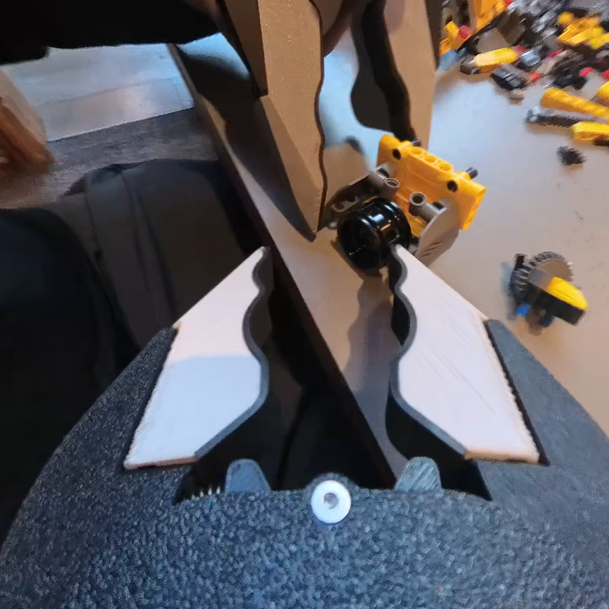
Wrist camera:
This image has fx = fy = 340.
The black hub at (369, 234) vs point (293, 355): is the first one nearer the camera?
Yep
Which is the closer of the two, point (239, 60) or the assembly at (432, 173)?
The assembly at (432, 173), I think.
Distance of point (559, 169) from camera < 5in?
Nope
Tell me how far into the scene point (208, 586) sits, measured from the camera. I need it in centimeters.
Depth: 4.7cm.
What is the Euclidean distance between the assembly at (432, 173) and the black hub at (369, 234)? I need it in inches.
Close to 1.5in.
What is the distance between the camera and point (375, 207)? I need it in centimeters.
14.9cm from the camera.
